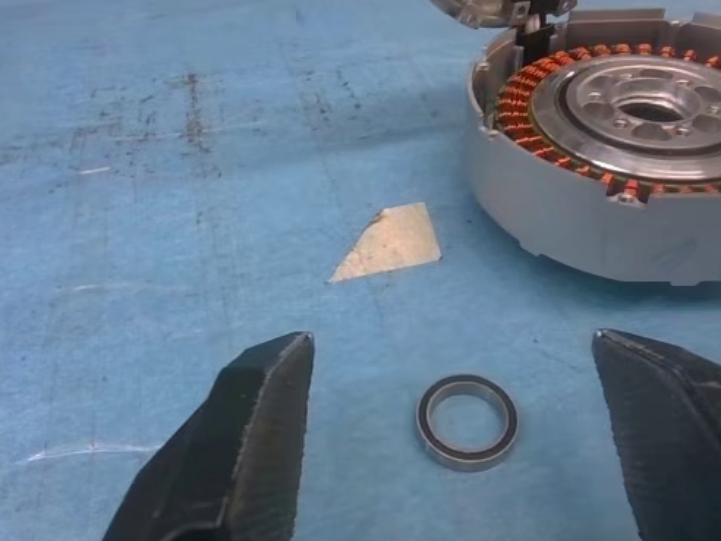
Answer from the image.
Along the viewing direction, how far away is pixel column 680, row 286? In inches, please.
5.3 inches.
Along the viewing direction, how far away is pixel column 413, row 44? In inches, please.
9.3 inches.
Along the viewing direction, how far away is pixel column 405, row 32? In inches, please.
9.7 inches.
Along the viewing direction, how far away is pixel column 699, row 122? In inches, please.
5.4 inches.
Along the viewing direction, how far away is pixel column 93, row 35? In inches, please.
10.5 inches.
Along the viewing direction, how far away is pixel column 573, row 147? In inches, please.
5.3 inches.
